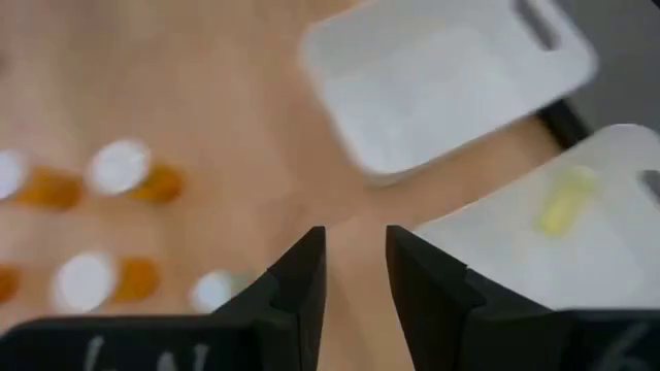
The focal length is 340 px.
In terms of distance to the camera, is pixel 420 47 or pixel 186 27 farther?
pixel 186 27

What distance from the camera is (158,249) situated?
1.082 feet

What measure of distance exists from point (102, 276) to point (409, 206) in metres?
0.265

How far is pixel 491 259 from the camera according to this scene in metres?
0.296

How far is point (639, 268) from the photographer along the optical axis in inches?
11.08

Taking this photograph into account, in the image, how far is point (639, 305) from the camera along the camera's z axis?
0.274 m

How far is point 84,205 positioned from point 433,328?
1.299 feet

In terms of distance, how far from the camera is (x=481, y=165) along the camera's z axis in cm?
32.2

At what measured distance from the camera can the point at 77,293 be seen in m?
0.254

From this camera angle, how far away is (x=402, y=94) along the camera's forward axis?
0.343 meters

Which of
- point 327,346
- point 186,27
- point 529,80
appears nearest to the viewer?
point 327,346

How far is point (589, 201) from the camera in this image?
28.6 cm

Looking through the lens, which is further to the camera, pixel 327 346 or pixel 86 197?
pixel 86 197

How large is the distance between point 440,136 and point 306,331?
299 mm

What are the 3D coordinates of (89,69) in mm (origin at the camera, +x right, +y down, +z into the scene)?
(-288, -139, 396)

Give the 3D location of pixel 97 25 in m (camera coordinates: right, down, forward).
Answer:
(-0.290, -0.201, 0.413)

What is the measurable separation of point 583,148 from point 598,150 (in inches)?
0.41
